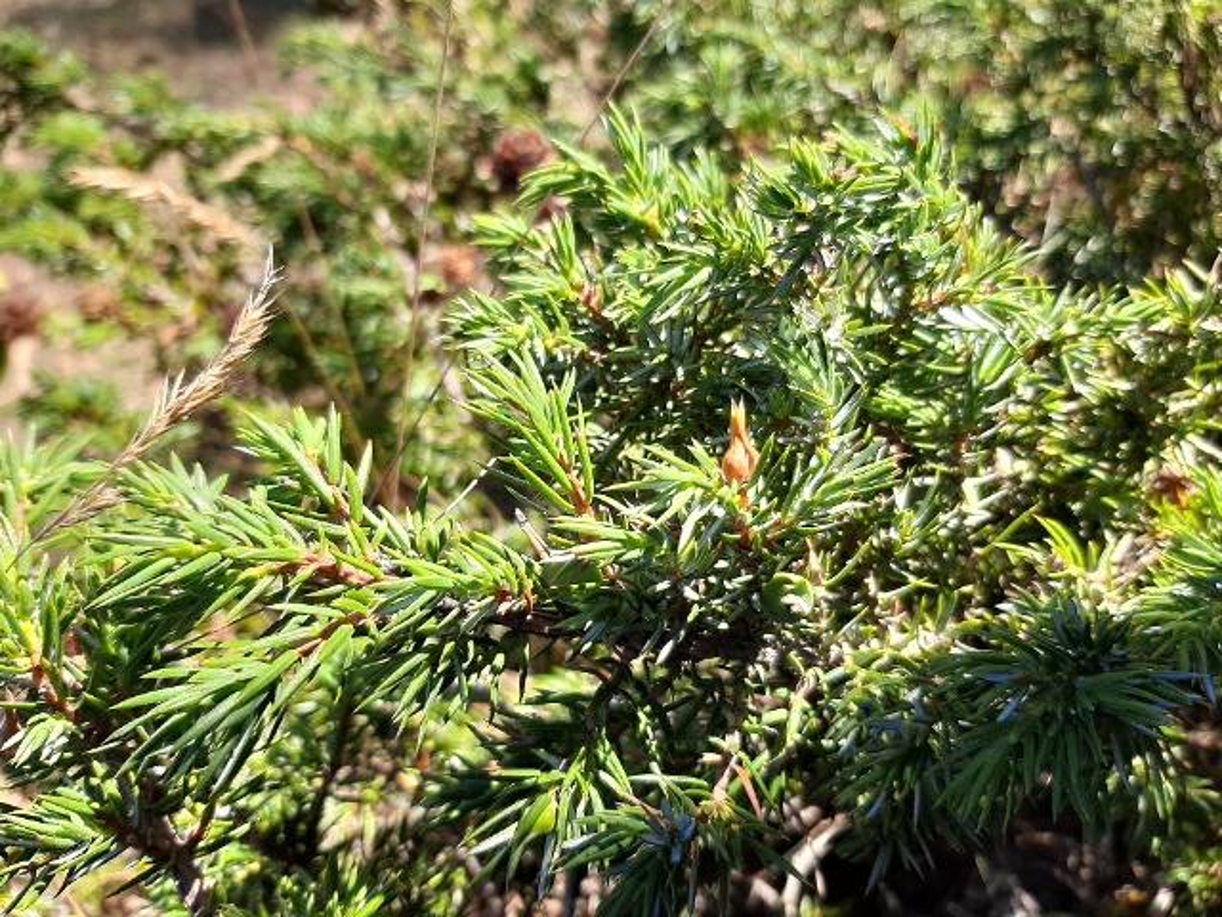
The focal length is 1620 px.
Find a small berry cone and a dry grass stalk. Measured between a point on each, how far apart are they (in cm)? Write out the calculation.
Small berry cone: at (739, 447), depth ≈ 17.9 cm
Dry grass stalk: at (180, 402), depth ≈ 20.3 cm
Gap in the image plane ≈ 6.9 cm
Depth gap = 20.3 - 17.9 = 2.4 cm
Total distance = sqrt(gap in the image plane^2 + depth gap^2) = sqrt(6.9^2 + 2.4^2) = 7.3 cm
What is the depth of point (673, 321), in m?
0.202
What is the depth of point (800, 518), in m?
0.180
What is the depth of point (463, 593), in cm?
17.5
